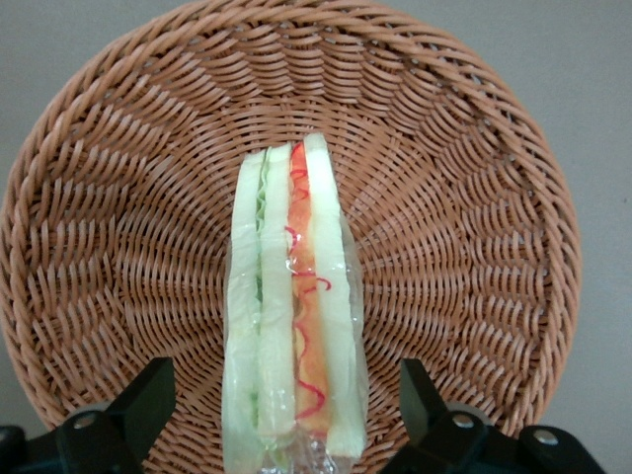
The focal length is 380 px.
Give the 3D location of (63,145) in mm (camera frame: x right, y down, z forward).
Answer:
(-124, -47, 185)

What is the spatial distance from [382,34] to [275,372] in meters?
0.15

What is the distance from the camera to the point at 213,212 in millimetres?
230

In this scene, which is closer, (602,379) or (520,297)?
(520,297)

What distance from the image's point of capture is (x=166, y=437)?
0.23m

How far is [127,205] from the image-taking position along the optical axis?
0.23 metres

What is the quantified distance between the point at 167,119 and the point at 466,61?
155 mm

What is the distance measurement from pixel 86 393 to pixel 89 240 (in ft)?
0.29

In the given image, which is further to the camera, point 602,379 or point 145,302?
point 602,379

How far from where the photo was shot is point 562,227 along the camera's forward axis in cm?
18.6

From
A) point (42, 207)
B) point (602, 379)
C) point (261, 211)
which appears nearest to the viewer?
point (261, 211)

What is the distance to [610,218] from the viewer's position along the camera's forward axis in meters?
0.25

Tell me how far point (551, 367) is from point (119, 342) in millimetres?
248

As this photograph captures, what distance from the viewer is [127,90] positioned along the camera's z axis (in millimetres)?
186

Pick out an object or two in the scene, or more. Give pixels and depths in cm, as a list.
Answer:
- basket (464, 197): 22.1 cm

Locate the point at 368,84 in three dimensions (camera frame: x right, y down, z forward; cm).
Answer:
(2.6, -8.3, 20.0)

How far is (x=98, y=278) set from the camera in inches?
8.98

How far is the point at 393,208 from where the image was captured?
227mm
